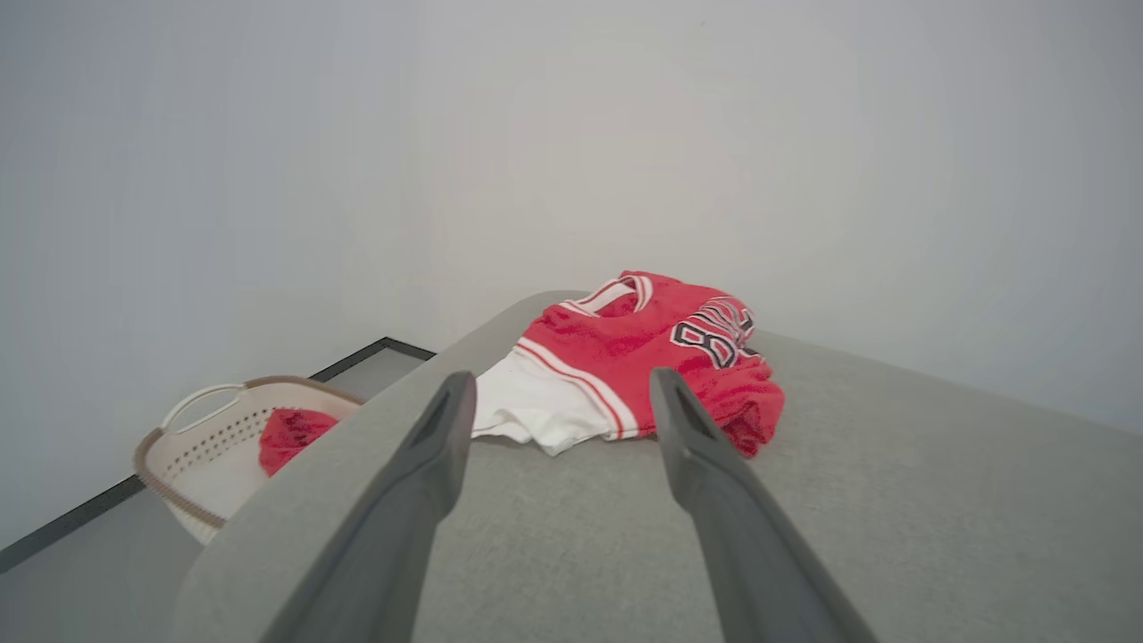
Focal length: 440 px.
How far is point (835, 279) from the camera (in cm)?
65.2
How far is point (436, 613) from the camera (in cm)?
21.5
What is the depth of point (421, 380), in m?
0.390
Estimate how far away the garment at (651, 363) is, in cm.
37.2
